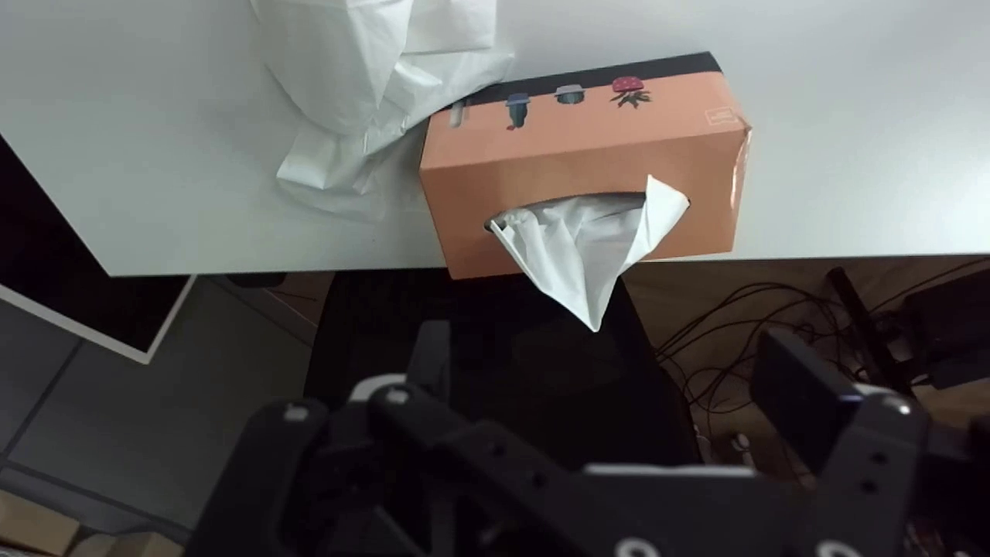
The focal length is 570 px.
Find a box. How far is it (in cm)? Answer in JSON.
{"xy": [568, 134], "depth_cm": 41.2}
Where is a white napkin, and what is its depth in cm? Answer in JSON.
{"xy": [575, 238], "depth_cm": 42.0}
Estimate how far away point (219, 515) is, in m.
0.082
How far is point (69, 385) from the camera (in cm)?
114.2
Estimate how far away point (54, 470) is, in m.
1.083
